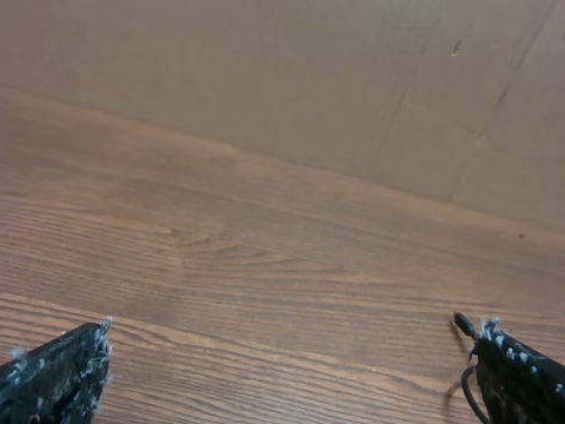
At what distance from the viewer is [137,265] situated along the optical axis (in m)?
0.339

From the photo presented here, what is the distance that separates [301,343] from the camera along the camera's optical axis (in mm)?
309

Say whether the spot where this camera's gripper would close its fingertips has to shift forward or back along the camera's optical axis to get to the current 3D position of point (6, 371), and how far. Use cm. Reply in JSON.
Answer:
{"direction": "back", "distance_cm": 2.6}

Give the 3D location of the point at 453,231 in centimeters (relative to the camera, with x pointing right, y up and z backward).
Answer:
(24.9, -2.8, -54.5)

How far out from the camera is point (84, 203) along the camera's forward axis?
0.394 m

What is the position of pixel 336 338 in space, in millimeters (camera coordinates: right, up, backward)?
(45, -107, -321)

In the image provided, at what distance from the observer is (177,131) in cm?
60.2

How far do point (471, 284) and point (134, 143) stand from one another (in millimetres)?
472

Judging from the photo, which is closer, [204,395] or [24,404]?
[24,404]

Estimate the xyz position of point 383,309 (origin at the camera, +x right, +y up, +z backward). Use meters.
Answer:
(0.098, -0.094, -0.367)

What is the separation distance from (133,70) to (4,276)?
37.3 centimetres

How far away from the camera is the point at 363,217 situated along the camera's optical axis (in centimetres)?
51.3

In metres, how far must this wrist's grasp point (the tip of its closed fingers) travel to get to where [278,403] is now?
0.191

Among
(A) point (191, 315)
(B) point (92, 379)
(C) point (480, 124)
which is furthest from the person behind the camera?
(C) point (480, 124)

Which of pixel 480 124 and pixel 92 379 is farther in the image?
pixel 480 124

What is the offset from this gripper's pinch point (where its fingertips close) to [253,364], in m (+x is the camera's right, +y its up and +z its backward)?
(-0.024, -0.078, -0.187)

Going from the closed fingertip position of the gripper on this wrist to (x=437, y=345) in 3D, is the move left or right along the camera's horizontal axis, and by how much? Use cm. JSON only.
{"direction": "right", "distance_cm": 13.8}

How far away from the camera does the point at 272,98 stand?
576mm

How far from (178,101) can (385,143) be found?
0.326m

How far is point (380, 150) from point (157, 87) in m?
0.356

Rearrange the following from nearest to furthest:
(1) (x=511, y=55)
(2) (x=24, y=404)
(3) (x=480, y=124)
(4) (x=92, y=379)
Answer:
1. (2) (x=24, y=404)
2. (4) (x=92, y=379)
3. (1) (x=511, y=55)
4. (3) (x=480, y=124)

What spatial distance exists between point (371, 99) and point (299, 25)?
0.148 metres

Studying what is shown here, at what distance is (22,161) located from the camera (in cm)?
43.1

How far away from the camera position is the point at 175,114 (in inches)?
23.45

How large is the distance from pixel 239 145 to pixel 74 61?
0.867 ft

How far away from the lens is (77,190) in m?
0.411

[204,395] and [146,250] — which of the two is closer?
[204,395]
